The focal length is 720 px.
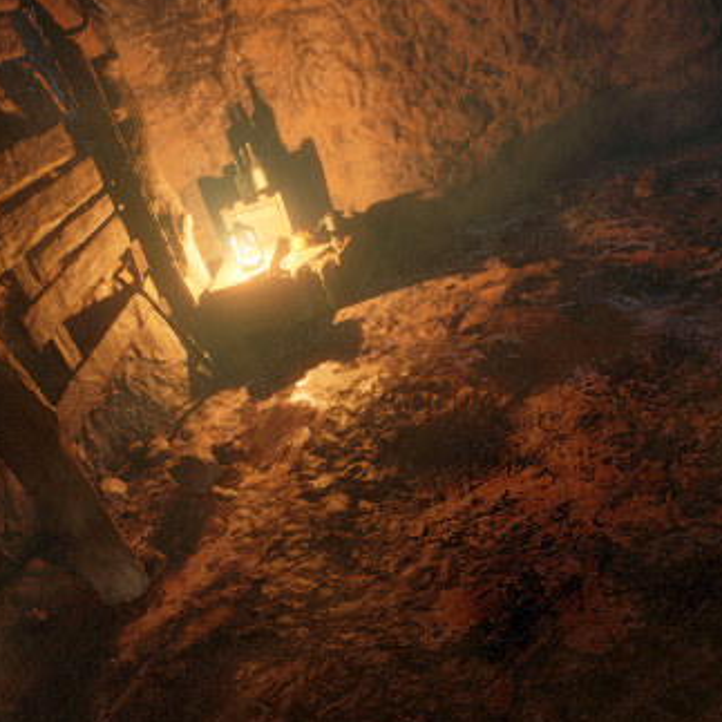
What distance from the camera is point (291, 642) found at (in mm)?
3315

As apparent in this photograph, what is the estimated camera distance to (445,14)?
740cm

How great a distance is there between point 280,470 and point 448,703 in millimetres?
2392

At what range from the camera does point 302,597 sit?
370 cm

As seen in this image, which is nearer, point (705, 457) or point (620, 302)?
point (705, 457)

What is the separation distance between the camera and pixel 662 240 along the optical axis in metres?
6.38

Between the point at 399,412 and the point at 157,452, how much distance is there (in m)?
1.94

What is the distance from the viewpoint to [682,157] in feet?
25.8

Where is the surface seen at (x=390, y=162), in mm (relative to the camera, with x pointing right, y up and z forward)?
(264, 1966, 7739)

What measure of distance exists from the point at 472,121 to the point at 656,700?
251 inches

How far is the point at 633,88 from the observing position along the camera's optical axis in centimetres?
809

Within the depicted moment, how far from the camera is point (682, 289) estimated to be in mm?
5571

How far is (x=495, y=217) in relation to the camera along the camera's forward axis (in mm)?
7941

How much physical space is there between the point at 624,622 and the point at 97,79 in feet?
17.9

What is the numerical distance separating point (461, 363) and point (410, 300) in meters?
1.45

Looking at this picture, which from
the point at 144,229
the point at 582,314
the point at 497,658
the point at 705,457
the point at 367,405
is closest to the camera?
the point at 497,658

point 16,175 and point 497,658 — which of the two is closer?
point 497,658

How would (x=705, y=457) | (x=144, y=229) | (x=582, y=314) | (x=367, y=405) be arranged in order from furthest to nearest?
(x=144, y=229) → (x=582, y=314) → (x=367, y=405) → (x=705, y=457)

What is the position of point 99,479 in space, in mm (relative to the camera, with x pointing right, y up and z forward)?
(-2035, -931, 5334)

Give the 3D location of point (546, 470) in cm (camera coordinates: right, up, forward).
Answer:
(105, -65, 413)

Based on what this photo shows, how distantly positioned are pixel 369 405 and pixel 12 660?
279 centimetres

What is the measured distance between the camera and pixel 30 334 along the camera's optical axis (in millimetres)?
4282
